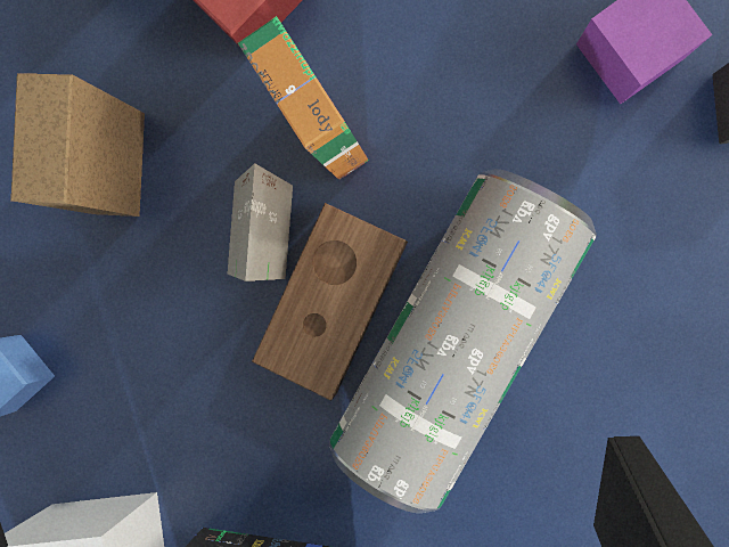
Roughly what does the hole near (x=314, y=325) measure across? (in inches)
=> Approximately 0.4 inches.
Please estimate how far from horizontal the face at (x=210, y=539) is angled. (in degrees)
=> Approximately 90°.
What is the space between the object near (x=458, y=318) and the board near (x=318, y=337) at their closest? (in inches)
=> Approximately 0.4 inches.
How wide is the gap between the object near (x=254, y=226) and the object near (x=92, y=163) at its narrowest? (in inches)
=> Approximately 1.7 inches.
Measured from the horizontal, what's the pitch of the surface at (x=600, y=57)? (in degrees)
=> Approximately 90°.
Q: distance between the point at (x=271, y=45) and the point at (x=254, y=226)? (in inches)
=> Approximately 2.6 inches.
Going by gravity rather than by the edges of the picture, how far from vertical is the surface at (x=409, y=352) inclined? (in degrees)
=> Approximately 53°.
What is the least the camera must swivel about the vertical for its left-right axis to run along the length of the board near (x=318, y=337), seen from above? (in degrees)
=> Approximately 65°.
